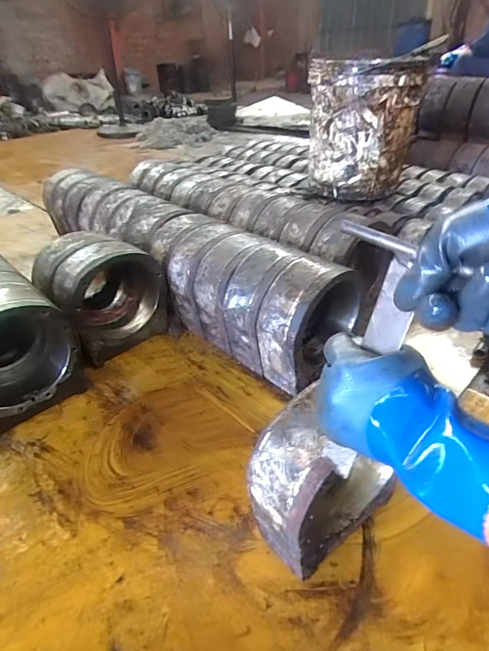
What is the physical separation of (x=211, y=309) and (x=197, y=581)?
483 millimetres

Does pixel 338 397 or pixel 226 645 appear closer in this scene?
pixel 338 397

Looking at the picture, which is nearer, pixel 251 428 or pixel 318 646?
pixel 318 646

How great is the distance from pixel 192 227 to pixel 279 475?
2.089ft

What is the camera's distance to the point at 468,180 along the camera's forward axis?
131.9 centimetres

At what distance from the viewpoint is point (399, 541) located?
0.559m

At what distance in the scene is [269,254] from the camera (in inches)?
30.90

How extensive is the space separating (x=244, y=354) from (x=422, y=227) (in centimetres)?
57.7

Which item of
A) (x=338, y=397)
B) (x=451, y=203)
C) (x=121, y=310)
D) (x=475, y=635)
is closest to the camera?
(x=338, y=397)

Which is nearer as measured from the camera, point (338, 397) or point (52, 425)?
point (338, 397)

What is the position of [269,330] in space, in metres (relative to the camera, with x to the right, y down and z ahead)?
(0.045, 0.009, 0.728)

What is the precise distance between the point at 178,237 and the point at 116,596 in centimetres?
67.9

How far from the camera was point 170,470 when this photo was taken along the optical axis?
662mm

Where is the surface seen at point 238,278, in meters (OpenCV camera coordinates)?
(-0.012, -0.092, 0.775)

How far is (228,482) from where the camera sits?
0.643 metres

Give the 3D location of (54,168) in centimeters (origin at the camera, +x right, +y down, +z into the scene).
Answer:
(-110.0, -90.9, 230.8)

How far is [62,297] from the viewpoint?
79.6 cm

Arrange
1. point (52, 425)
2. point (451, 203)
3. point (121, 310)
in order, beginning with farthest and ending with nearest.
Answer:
1. point (451, 203)
2. point (121, 310)
3. point (52, 425)

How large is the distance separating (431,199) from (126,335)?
96.8 cm

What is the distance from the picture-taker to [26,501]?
2.000 feet

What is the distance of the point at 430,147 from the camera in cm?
163.5

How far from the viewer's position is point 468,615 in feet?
1.582

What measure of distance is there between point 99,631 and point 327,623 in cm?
27.5
